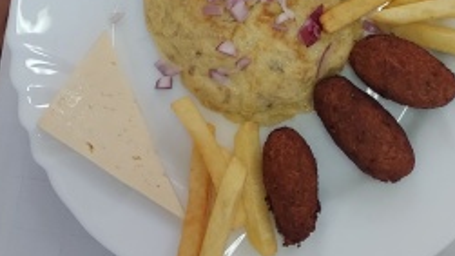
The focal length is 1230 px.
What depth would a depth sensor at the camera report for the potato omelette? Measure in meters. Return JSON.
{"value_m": 0.609}

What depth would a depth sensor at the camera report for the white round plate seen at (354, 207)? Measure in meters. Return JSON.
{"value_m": 0.593}

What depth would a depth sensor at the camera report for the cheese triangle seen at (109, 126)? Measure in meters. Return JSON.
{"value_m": 0.588}

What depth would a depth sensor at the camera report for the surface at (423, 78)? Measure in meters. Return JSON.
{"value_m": 0.579}

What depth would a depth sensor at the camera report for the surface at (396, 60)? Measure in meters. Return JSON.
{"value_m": 0.585}

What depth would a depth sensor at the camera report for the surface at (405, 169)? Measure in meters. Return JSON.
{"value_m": 0.575}

